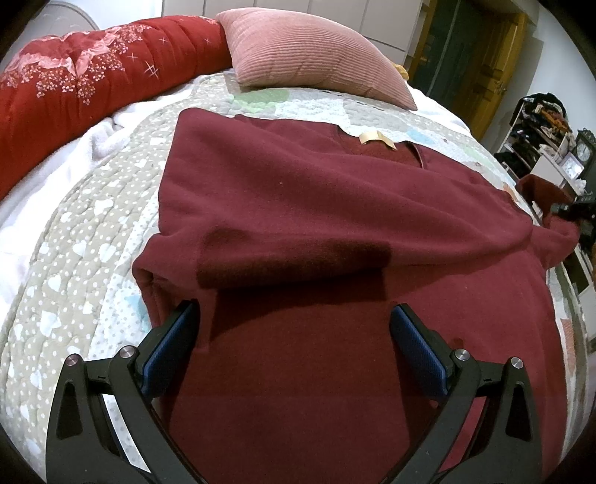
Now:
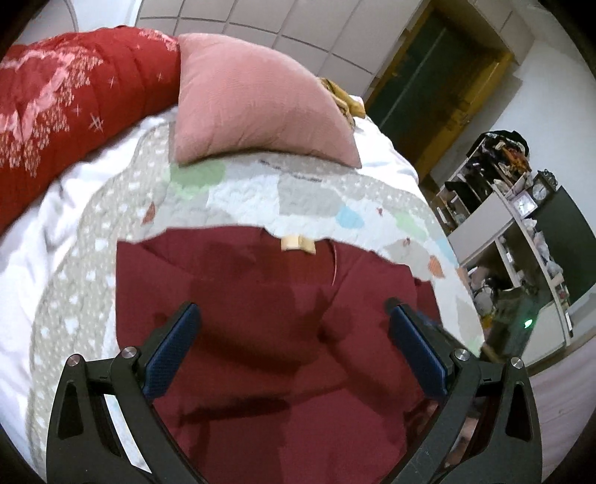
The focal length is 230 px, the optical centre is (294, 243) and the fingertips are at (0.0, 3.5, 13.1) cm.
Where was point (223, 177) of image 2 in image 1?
[288, 97]
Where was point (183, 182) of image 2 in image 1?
[247, 100]
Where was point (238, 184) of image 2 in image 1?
[304, 102]
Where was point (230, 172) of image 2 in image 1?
[294, 94]
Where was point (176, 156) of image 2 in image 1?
[238, 82]
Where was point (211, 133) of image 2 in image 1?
[271, 59]
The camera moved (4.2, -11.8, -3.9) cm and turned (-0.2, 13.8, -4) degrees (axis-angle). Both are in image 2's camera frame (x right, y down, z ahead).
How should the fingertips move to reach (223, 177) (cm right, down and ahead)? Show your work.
Match in image 1: (288, 97)
Lens distortion: too large to triangulate
Depth ≈ 31.4 cm
Right of the camera ≈ -10.4 cm
Down from the camera ≈ -9.7 cm
Offset = (right, down, depth) - fingertips = (-10.4, -9.7, 31.4) - (0.0, 3.5, 13.1) = (-10.4, -13.2, 18.3) cm
Between the fingers? no
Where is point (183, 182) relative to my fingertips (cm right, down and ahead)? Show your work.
Match in image 1: (247, 100)
Lens distortion: too large to triangulate
Depth ≈ 28.1 cm
Right of the camera ≈ -15.3 cm
Down from the camera ≈ -8.5 cm
Offset = (right, down, depth) - fingertips = (-15.3, -8.5, 28.1) - (0.0, 3.5, 13.1) = (-15.3, -12.0, 15.0) cm
Between the fingers? no
